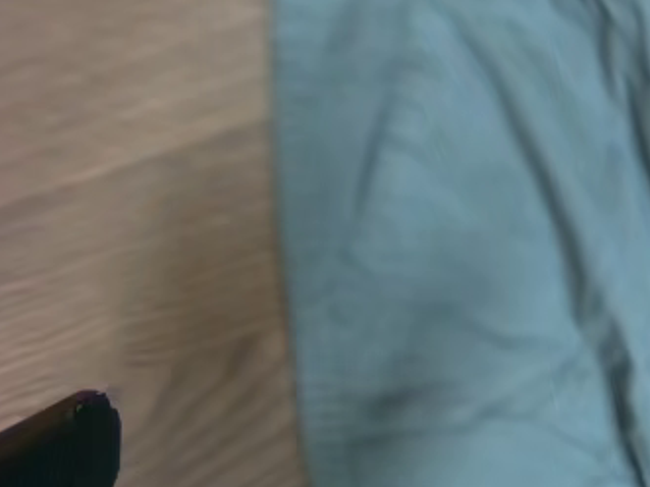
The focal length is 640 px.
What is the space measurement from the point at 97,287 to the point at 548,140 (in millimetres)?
212

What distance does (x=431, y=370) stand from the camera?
0.289 meters

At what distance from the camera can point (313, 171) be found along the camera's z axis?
288 millimetres

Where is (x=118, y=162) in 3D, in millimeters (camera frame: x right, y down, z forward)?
(-89, -36, 296)

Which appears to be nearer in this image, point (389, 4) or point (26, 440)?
point (26, 440)

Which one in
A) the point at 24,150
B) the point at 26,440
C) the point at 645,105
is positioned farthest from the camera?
the point at 24,150

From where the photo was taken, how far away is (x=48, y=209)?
0.987 feet

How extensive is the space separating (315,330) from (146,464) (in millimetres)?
95

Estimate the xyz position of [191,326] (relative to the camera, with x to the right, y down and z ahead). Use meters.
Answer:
(-0.058, 0.036, 0.298)

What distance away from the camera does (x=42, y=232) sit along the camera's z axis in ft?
0.990

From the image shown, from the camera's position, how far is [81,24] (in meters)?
0.294

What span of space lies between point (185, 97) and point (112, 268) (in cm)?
8.2

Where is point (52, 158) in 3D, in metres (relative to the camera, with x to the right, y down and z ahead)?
(-0.118, -0.038, 0.299)

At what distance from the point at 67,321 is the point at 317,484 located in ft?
0.433

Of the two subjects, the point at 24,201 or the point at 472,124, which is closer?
the point at 472,124

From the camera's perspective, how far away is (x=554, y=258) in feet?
0.919

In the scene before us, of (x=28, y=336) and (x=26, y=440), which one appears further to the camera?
(x=28, y=336)

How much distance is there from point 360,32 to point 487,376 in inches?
6.52

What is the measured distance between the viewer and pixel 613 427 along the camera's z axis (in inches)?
11.13

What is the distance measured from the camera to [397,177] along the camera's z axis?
0.934ft

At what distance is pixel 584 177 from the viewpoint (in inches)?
10.87

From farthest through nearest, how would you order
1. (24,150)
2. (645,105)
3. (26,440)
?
1. (24,150)
2. (645,105)
3. (26,440)

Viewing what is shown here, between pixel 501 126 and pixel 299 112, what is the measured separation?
0.299 feet
